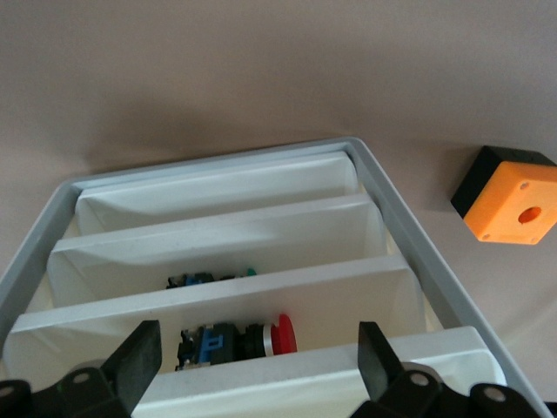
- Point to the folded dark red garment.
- This image doesn't seem to have a folded dark red garment in it.
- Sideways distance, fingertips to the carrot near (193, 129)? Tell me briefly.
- There isn't a carrot in this view.
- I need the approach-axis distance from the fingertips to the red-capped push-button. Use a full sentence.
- In the gripper's forward direction, the gap from the tips to the red-capped push-button measures 0.061 metres.
